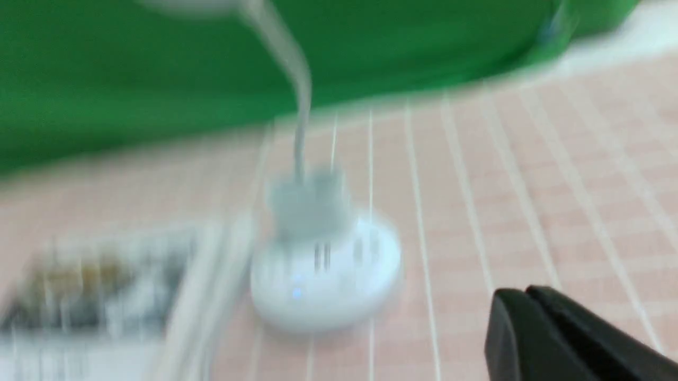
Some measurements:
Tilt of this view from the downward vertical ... 46°
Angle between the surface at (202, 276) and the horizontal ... 50°
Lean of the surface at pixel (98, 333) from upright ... 88°
